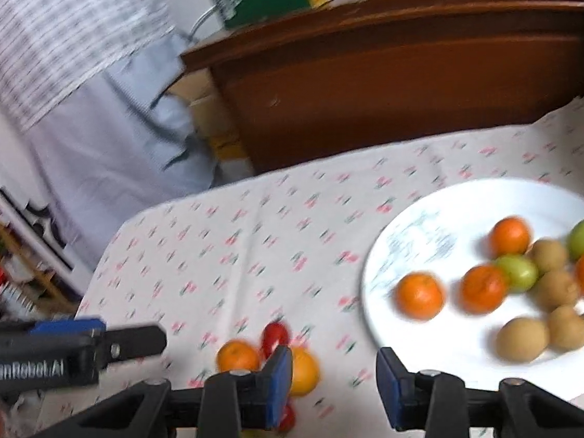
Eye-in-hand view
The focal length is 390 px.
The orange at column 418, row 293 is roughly 3.2 centimetres across.
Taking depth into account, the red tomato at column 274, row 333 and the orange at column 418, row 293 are 10.3 centimetres apart.
